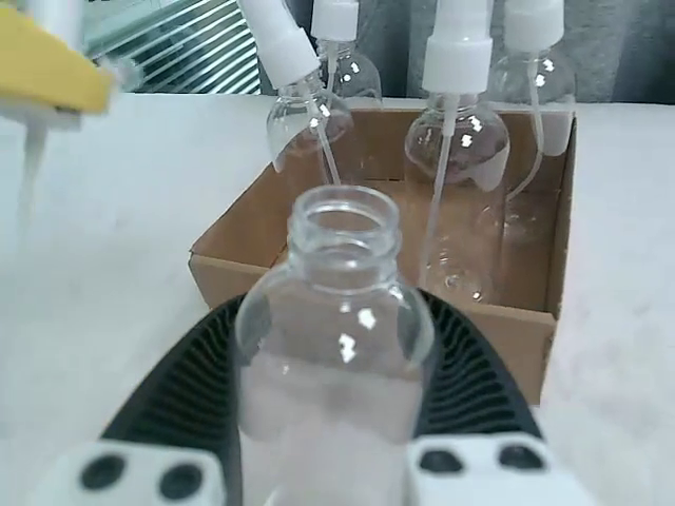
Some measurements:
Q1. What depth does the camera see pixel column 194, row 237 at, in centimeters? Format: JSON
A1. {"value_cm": 35.8}

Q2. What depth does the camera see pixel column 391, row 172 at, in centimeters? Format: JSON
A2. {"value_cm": 33.2}

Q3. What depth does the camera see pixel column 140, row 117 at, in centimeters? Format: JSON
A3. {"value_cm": 59.8}

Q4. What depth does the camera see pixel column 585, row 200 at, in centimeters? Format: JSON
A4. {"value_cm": 31.9}

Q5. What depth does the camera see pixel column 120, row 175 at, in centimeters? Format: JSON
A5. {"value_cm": 47.1}

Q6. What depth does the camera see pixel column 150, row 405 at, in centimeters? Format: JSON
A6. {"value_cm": 8.6}

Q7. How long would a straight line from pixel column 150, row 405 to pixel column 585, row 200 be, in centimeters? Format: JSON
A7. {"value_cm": 31.1}

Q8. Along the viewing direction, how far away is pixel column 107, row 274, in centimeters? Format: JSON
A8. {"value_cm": 33.4}

